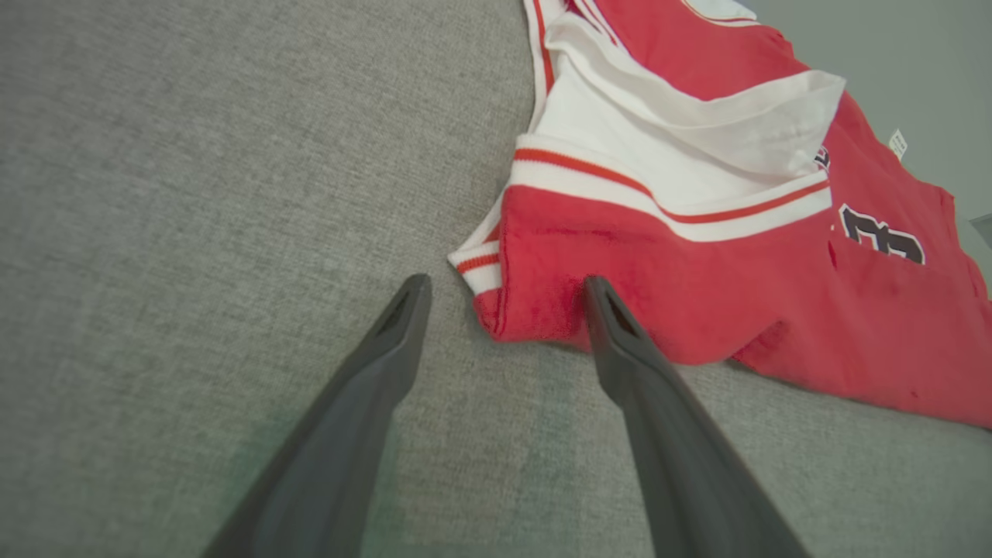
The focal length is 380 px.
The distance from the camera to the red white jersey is six inches.
